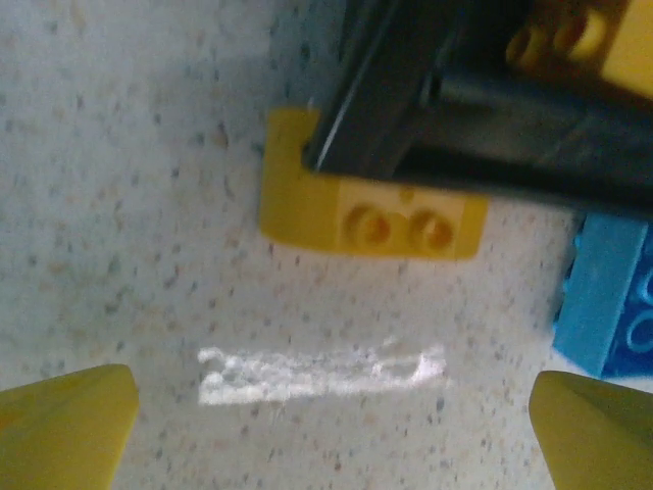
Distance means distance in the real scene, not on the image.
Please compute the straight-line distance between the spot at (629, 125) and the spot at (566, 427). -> 2.4 in
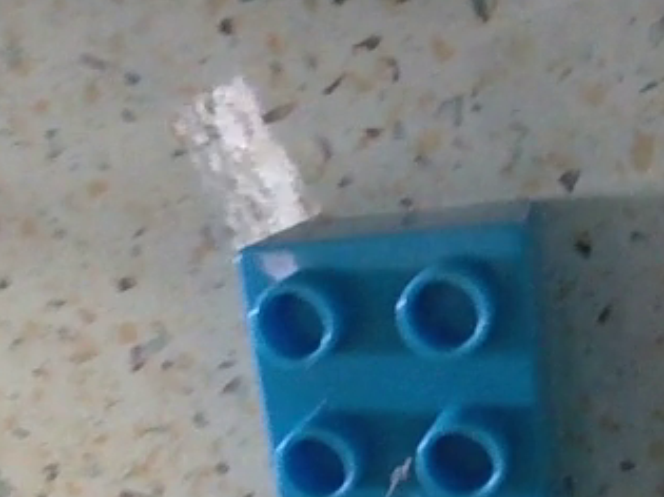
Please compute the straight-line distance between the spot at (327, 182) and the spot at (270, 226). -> 0.4 in
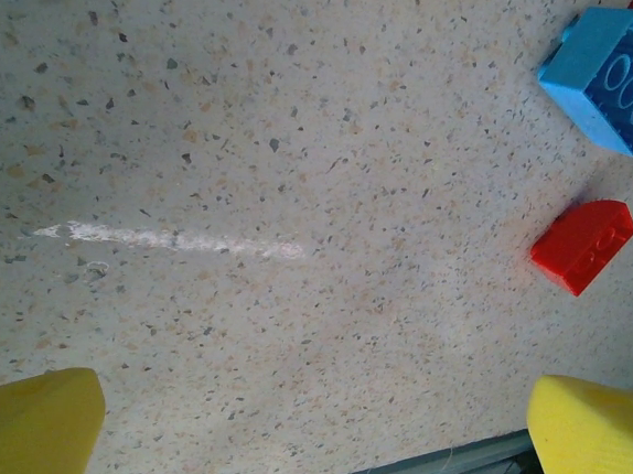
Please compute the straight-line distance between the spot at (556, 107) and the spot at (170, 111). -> 6.5 in
